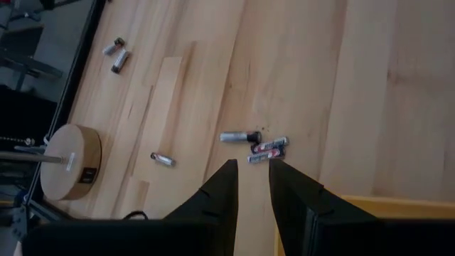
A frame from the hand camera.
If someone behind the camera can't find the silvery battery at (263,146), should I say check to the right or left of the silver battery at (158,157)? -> right
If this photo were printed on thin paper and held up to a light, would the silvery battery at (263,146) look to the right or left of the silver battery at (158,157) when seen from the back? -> left
